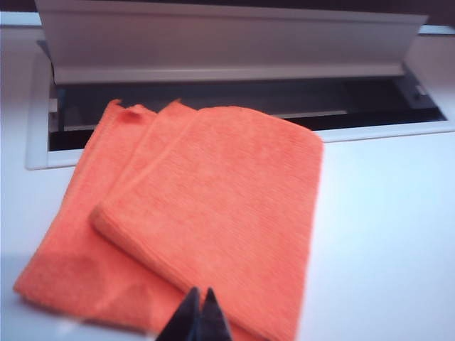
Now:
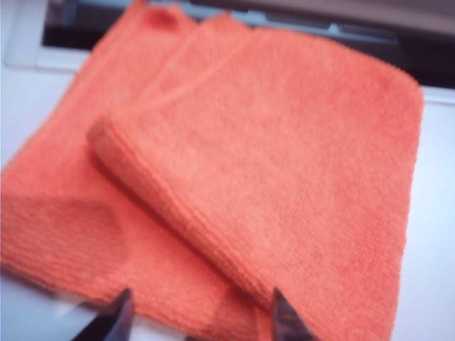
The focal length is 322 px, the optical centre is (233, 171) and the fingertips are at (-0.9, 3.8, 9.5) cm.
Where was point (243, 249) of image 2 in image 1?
[193, 275]
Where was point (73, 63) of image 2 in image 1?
[73, 159]
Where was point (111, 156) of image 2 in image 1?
[105, 229]
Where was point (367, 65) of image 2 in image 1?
[279, 126]
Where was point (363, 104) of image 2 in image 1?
[278, 157]
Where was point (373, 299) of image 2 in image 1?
[285, 295]
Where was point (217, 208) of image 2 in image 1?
[175, 250]
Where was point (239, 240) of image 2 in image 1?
[191, 269]
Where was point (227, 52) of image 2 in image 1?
[178, 133]
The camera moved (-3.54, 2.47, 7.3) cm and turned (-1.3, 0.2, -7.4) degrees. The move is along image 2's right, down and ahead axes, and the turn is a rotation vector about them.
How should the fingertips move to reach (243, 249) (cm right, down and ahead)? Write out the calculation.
Match in image 1: (193, 275)
Lens distortion: small
Without the rotation = (193, 275) rotated by (1.3, -0.2, 7.4) degrees = (180, 261)
Disparity in x = 180 − 243 = -63 px
Pixels from centre = 180 − 233 = -53 px
Depth = (focal length × move right − pixels from centre × move ahead) / disparity = (322 × (-3.54) − (-53) × 7.3) / (-63) = (-1139.88 − (-386.9)) / (-63) = -752.98 / (-63) = 12.0 cm
Right of the camera = (x − centre x) × depth / focal length = (243 − 233) × 12.0 / 322 = 0.4 cm
Down from the camera = (y − centre y) × depth / focal length = (249 − 171) × 12.0 / 322 = 2.9 cm
Offset = (right, down, depth) − fingertips = (0.4, 2.9, 12.0) − (-0.9, 3.8, 9.5) = (1.3, -0.9, 2.5) cm
Between the fingers? no
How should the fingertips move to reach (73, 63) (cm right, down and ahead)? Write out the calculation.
Match in image 1: (73, 159)
Lens distortion: small
Without the rotation = (73, 159) rotated by (1.3, -0.2, 7.4) degrees = (75, 131)
Disparity in y = 131 − 63 = 68 px
Pixels from centre = 131 − 171 = -40 px
Depth = (focal length × move down − pixels from centre × move ahead) / disparity = (322 × 2.47 − (-40) × 7.3) / 68 = (795.34 − (-292)) / 68 = 1087.34 / 68 = 16.0 cm
Right of the camera = (x − centre x) × depth / focal length = (73 − 233) × 16.0 / 322 = -8.0 cm
Down from the camera = (y − centre y) × depth / focal length = (63 − 171) × 16.0 / 322 = -5.4 cm
Offset = (right, down, depth) − fingertips = (-8.0, -5.4, 16.0) − (-0.9, 3.8, 9.5) = (-7.1, -9.2, 6.5) cm
Between the fingers? no
